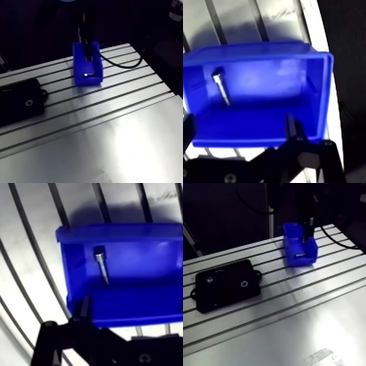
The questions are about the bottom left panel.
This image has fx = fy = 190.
1. If you stretched a string from the silver bolt seen at (102, 265) straight to pixel (128, 303), how long would it be?
2.3 inches
2. Tell me how far into the scene the silver bolt seen at (102, 265) sits, measured from the camera.
9.5 inches
3. When you look at this picture and think about how far things are from the camera, which would you say is nearer, pixel (123, 205) or the blue bin seen at (143, 275)?
pixel (123, 205)
4. Depth of pixel (77, 257) from the viewer?
8.9 inches
5. how far away is pixel (91, 220) from the camera in this shot
8.8 inches
